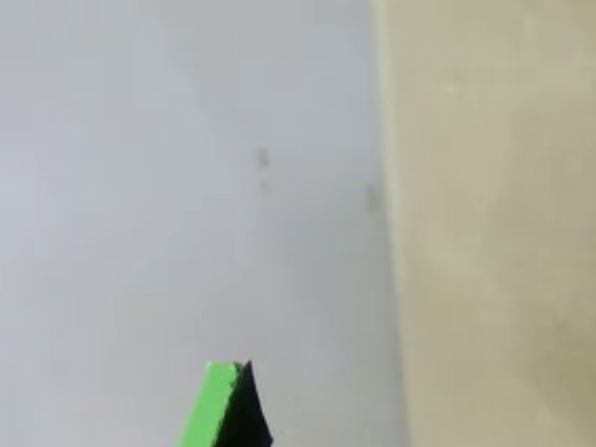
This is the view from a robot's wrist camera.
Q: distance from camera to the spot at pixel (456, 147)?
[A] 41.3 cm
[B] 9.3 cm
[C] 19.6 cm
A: [C]
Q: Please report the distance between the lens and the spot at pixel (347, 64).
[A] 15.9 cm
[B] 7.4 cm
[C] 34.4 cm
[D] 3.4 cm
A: [C]
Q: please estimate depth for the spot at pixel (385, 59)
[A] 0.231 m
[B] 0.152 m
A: [A]
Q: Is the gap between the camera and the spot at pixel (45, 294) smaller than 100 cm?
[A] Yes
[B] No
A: [A]
